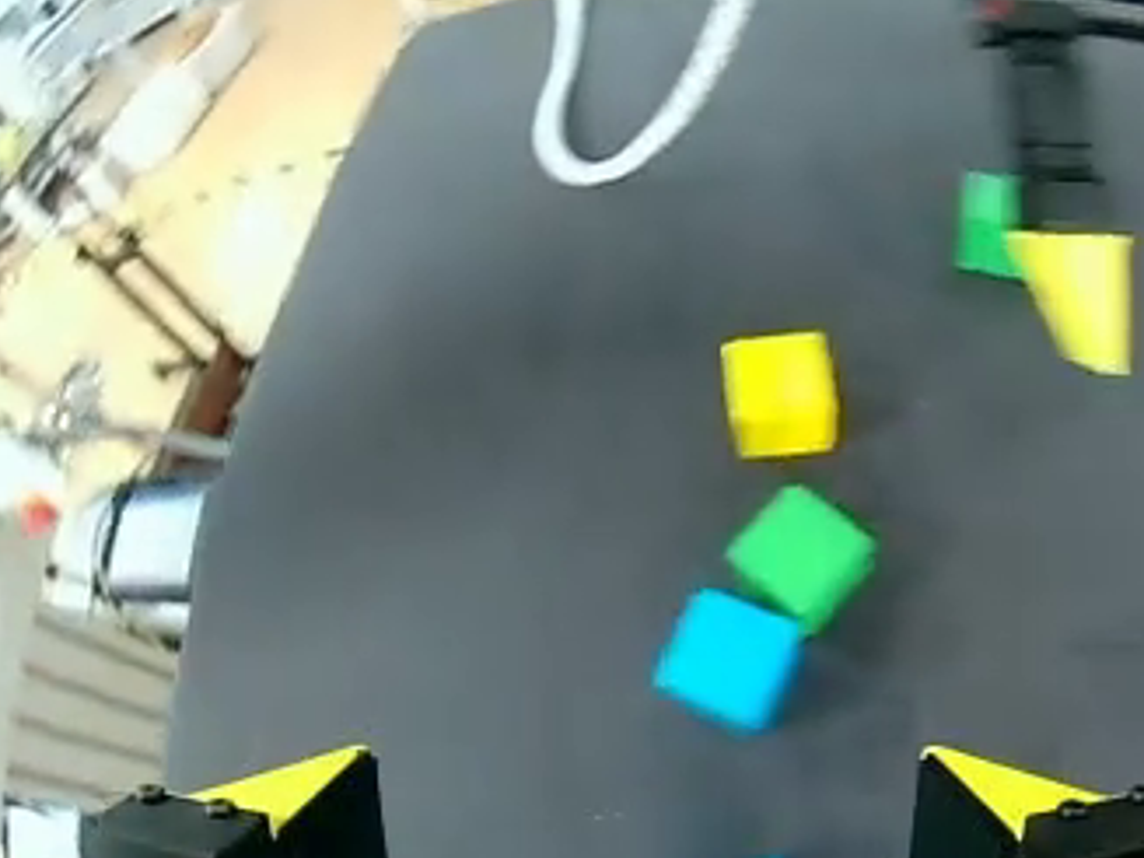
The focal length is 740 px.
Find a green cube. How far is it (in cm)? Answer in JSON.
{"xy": [802, 558], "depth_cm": 20.9}
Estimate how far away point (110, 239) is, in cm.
104.6
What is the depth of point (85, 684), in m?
0.433
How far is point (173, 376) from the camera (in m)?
1.478
